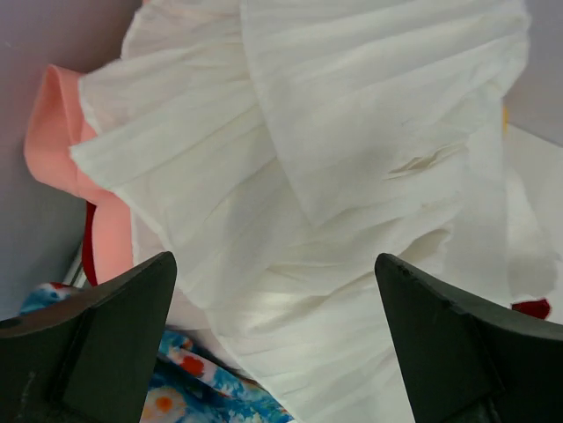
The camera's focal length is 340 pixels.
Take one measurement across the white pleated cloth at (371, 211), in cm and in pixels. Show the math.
Actual span ≈ 24.6 cm
Edge pixels: (132, 211), (508, 211)
Span in the image = 508 − 132 = 376 px
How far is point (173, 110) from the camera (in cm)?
20.1
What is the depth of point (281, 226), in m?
0.196
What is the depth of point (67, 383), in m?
0.073
